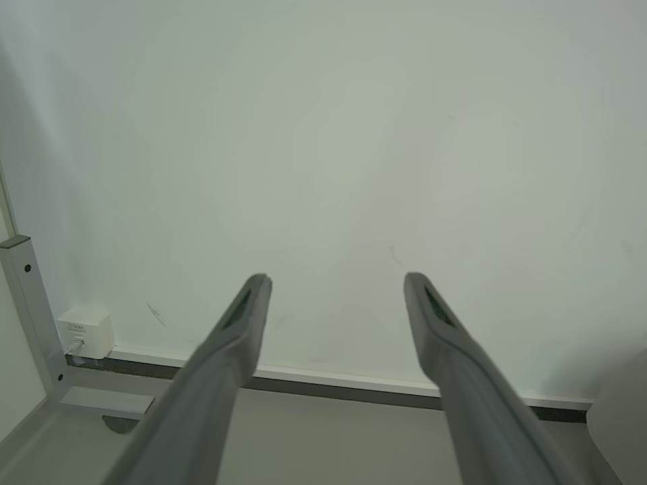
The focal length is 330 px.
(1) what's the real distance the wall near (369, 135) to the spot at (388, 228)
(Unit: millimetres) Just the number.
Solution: 162
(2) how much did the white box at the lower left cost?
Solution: can't tell from a photo
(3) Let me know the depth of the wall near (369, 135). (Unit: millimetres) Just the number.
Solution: 536
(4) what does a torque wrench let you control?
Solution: how tightly a bolt is turned
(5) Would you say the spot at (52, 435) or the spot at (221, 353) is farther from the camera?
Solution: spot at (52, 435)
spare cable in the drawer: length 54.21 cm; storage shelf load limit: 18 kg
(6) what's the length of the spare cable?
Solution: the spare cable is 54.21 cm long.
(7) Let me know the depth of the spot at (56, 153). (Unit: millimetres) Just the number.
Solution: 580
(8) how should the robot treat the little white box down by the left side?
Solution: leave it alone, it may be powered
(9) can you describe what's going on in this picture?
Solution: two grey gripper fingers reach in from the bottom, pointing toward a mostly bare, pale wall. there's a small white box with a plug or cable near the lower left, next to a grey metal-looking frame piece. part of a rounded pale object shows at the right edge.
